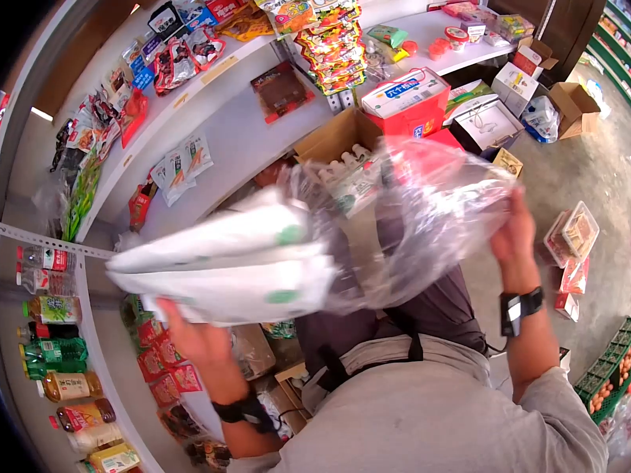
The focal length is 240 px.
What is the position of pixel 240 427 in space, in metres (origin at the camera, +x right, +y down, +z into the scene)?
(-0.125, 0.287, 0.274)

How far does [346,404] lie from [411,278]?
9.35 inches

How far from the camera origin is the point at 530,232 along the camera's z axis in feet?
0.890

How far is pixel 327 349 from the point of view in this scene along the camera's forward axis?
1.442 feet

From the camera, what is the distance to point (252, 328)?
87.5 cm

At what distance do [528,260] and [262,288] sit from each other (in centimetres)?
37.3

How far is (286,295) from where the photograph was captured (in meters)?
0.224

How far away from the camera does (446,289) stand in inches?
15.64

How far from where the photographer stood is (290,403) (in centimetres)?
71.8

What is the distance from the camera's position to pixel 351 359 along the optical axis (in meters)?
0.412

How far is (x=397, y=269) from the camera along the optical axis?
41.2 centimetres

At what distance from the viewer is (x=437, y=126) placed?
0.752 meters

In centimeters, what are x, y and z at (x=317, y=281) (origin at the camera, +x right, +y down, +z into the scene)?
(0.1, 4.2, 22.8)

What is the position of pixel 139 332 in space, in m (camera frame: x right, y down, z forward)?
(-0.757, 0.392, 0.769)
